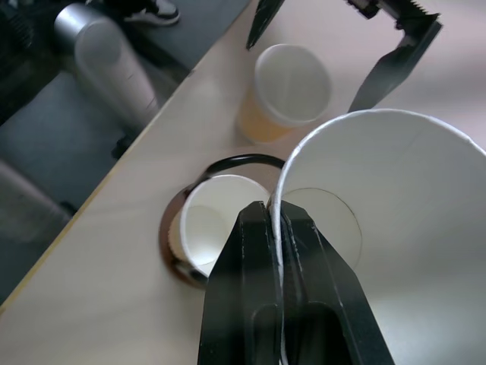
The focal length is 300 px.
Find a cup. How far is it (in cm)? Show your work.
Pixel: (294, 95)
Endpoints: (252, 85), (324, 111)
Span in the image = √((324 − 252)² + (111 − 85)²) = 77 px
Physical span ≈ 6.6 cm
Depth = focal length × physical span ÷ span in the image = 300 × 6.6 ÷ 77 = 25.7 cm
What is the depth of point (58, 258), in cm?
24.6
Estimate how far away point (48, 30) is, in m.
0.36
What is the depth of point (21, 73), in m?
0.36
